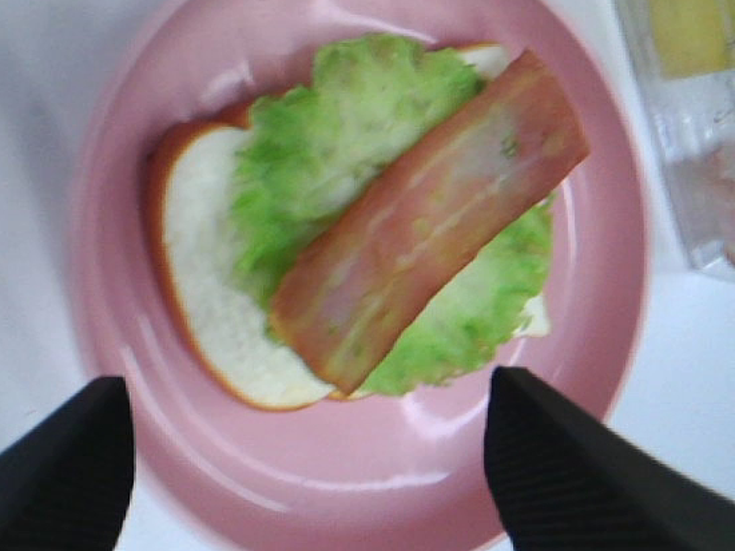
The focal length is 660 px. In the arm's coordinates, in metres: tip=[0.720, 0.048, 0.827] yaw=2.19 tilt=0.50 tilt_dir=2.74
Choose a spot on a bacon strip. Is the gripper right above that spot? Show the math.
Bacon strip: at (358, 284)
Spot straight below the gripper: (187, 326)
Offset right in the picture: about 0.051 m
Offset up in the picture: about 0.011 m
Picture right, in the arm's axes = (cos(yaw), sin(yaw)) = (cos(2.19), sin(2.19)) = (-0.580, 0.814)
Picture up, in the arm's axes = (-sin(yaw), cos(yaw)) = (-0.814, -0.580)
Move = offset right * picture right + offset up * picture up = 0.051 * (-0.580, 0.814) + 0.011 * (-0.814, -0.580) = (-0.039, 0.035) m
New position = tip + move = (0.720, 0.048) + (-0.039, 0.035) = (0.681, 0.083) m
Distance to move = sqrt((-0.039)^2 + 0.035^2) = 0.052 m
Lined up (within 0.02 m)? 0.052 >= 0.02, so no
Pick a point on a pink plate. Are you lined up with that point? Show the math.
Pink plate: at (358, 488)
Spot straight below the gripper: (187, 326)
Offset right in the picture: about 0.067 m
Offset up in the picture: about -0.068 m
Picture right, in the arm's axes = (cos(yaw), sin(yaw)) = (cos(2.19), sin(2.19)) = (-0.580, 0.814)
Picture up, in the arm's axes = (-sin(yaw), cos(yaw)) = (-0.814, -0.580)
Move = offset right * picture right + offset up * picture up = 0.067 * (-0.580, 0.814) + (-0.068) * (-0.814, -0.580) = (0.016, 0.094) m
New position = tip + move = (0.720, 0.048) + (0.016, 0.094) = (0.736, 0.142) m
Distance to move = sqrt(0.016^2 + 0.094^2) = 0.095 m
Lined up (within 0.02 m)? 0.095 >= 0.02, so no
